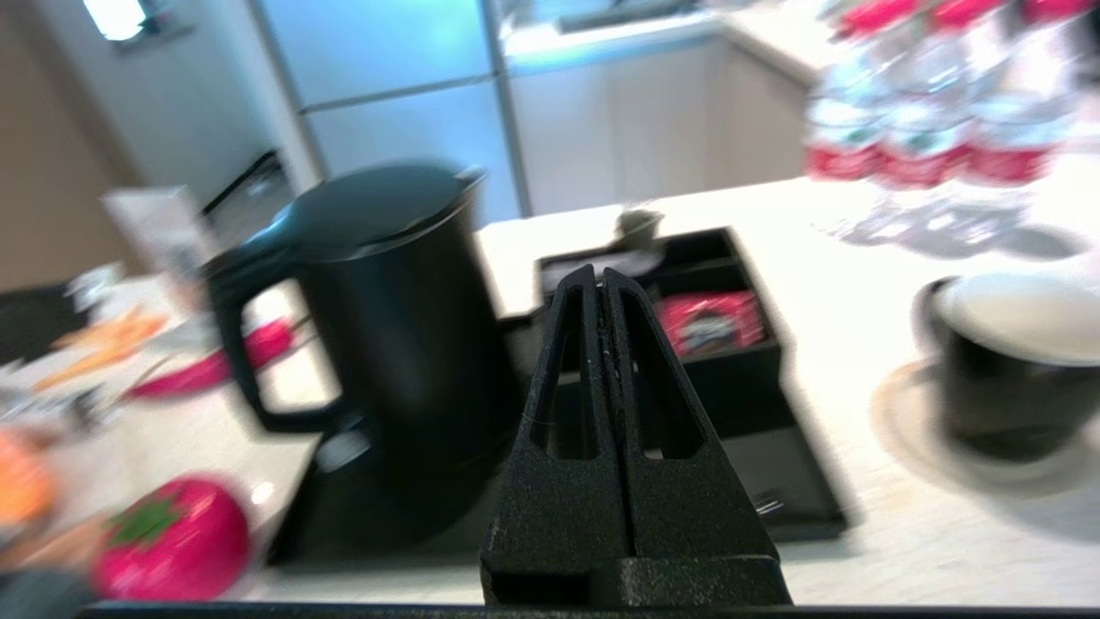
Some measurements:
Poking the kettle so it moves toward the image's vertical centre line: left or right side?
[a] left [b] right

a

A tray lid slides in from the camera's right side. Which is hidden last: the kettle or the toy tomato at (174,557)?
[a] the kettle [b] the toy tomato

b

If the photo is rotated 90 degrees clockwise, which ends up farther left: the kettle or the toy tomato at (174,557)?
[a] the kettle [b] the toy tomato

b

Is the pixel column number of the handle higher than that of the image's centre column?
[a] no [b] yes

a

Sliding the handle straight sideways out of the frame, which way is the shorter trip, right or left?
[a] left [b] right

a

